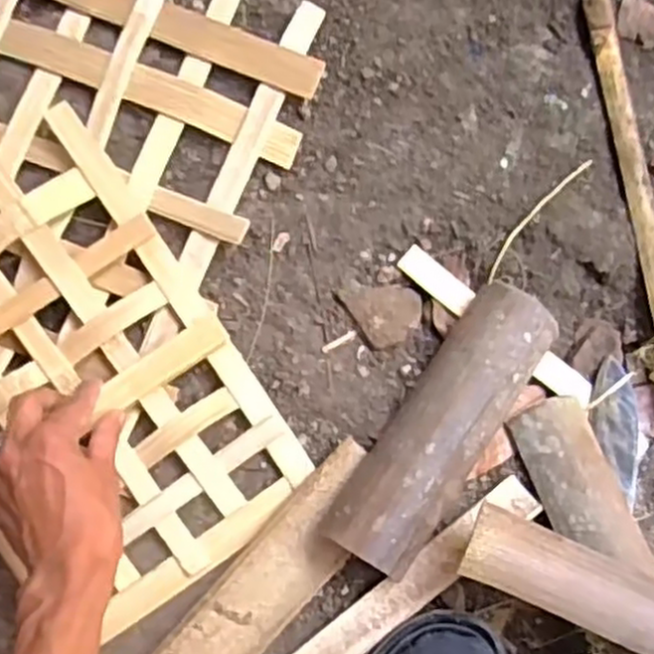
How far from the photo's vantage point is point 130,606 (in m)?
0.550

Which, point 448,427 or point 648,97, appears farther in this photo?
point 648,97

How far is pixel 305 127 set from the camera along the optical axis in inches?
24.63

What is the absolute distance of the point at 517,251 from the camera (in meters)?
0.600

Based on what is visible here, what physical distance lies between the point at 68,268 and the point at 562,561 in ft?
1.358

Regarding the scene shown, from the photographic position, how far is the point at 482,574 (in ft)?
1.563

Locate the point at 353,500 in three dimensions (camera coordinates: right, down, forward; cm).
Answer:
(1.9, 12.2, 52.3)

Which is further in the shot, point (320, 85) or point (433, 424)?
point (320, 85)

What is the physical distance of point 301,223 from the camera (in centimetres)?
61.9

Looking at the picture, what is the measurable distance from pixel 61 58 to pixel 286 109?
6.91 inches

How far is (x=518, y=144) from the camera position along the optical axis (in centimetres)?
60.6

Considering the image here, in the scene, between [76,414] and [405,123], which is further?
[405,123]

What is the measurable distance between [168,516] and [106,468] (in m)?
0.075

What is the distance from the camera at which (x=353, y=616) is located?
1.761ft

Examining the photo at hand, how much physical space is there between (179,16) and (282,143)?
12.2 cm

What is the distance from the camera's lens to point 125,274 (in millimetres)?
602

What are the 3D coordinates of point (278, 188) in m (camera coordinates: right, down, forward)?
(-0.034, -0.103, 0.620)

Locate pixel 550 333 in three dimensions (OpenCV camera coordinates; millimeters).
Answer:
(168, 5, 564)

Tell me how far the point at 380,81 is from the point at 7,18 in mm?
293

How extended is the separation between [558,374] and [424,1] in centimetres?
30.5

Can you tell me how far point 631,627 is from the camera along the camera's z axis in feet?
1.503
